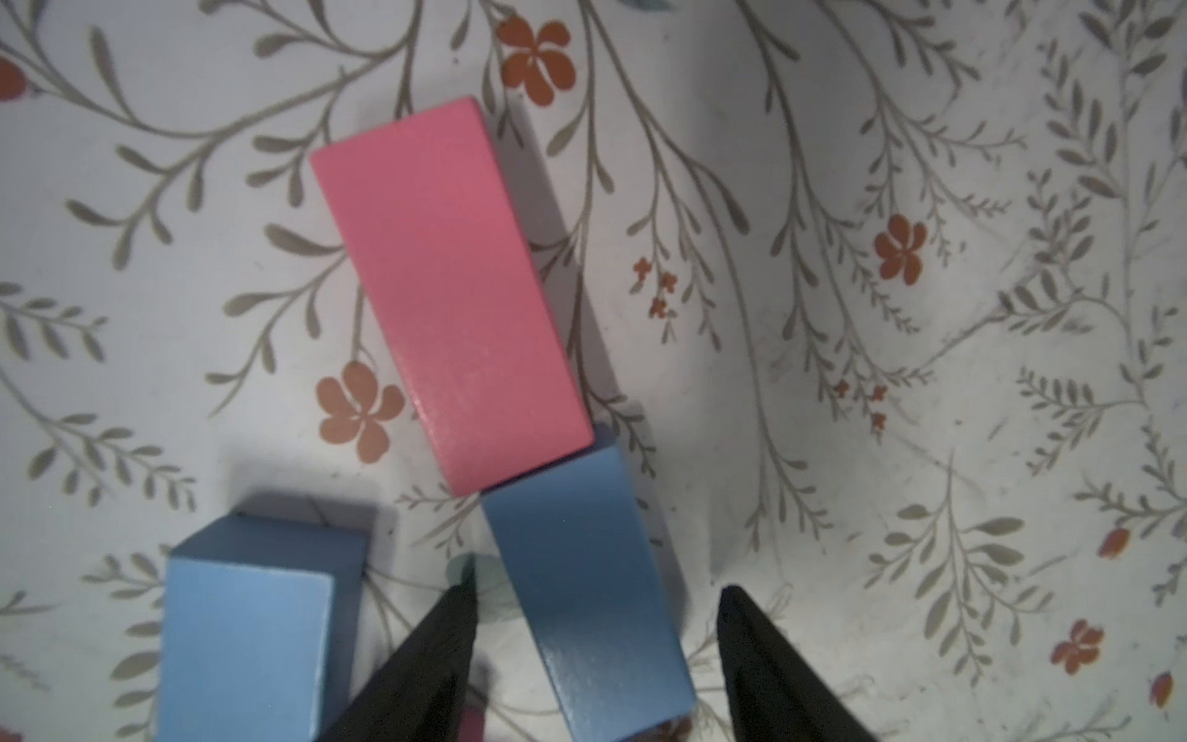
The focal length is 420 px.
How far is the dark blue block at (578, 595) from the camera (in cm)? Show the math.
Real span ≈ 2.8 cm
Endpoints: (524, 616), (658, 566)
Apparent span = √((658 − 524)² + (616 − 566)²) = 143 px
Depth = focal length × real span ÷ apparent span = 420 × 2.8 ÷ 143 = 8.2 cm
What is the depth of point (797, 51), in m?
0.088
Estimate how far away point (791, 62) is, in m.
0.088
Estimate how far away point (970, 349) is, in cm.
10.3
